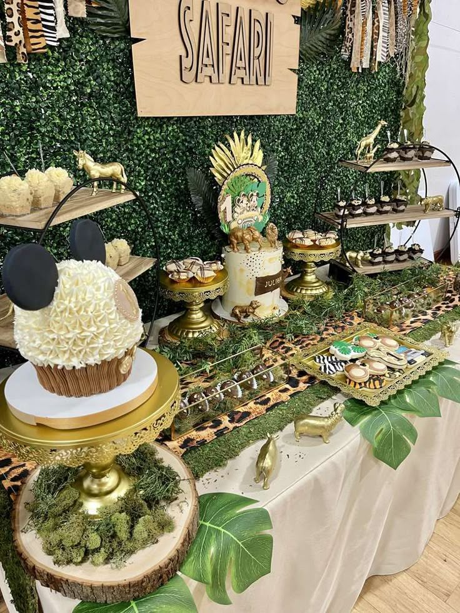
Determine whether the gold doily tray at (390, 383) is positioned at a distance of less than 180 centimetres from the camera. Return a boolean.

true

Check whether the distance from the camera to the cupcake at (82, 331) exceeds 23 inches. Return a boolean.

true

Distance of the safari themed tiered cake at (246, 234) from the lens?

156.2 centimetres

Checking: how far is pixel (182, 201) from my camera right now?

160.0 centimetres

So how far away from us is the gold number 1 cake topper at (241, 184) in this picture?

159.3 centimetres

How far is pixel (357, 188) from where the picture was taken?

207.5 centimetres

